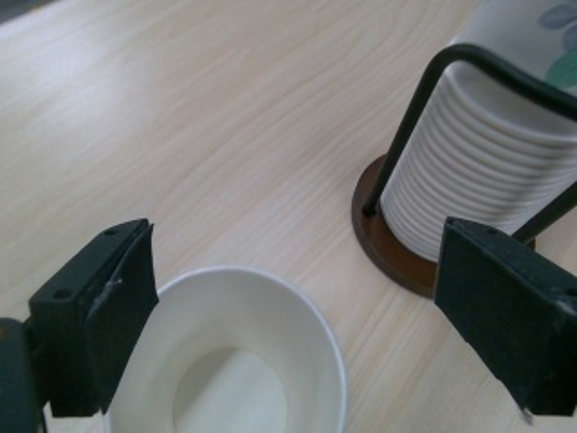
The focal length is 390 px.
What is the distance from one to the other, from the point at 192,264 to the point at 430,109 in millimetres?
144

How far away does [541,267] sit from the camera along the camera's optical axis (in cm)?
7.6

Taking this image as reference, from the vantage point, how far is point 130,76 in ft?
0.970

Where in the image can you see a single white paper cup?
(237,370)

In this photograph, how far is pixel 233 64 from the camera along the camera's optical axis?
1.035ft

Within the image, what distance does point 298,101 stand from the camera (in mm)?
299

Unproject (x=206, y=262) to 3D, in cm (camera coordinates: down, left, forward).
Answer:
(2.6, 4.7, 22.1)

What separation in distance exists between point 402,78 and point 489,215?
0.598 ft

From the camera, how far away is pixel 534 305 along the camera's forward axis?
0.226 ft

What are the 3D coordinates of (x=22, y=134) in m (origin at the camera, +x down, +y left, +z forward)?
(-0.057, 0.183, 0.254)

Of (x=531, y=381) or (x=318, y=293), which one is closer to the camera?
(x=531, y=381)

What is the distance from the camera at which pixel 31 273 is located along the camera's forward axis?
20.5cm

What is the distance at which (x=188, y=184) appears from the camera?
0.248m

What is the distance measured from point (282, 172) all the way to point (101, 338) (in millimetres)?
203

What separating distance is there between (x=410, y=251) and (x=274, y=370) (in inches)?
3.93

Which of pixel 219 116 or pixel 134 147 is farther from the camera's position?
pixel 219 116

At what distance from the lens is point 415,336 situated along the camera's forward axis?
21.4 centimetres

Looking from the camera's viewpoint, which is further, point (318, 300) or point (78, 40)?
point (78, 40)
